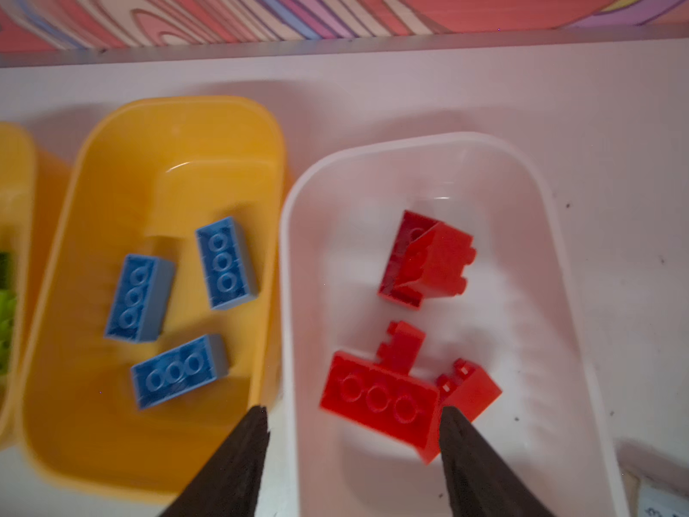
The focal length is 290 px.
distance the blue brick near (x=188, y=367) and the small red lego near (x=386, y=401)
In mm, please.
147 mm.
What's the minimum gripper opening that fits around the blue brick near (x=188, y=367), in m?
0.032 m.
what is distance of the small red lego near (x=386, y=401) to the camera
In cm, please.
16.7 cm.
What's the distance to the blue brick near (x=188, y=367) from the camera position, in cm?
21.4 cm.
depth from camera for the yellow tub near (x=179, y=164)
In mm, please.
271 mm.
